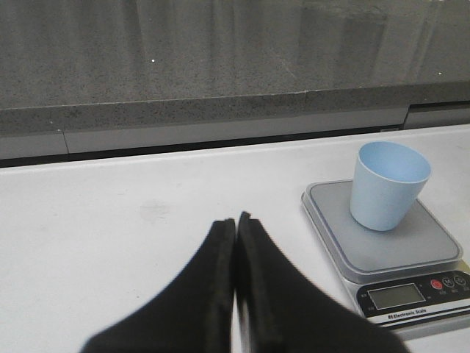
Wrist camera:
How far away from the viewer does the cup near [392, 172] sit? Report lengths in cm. 41.5
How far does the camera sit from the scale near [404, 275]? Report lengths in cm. 38.7
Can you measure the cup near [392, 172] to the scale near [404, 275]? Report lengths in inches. 4.4
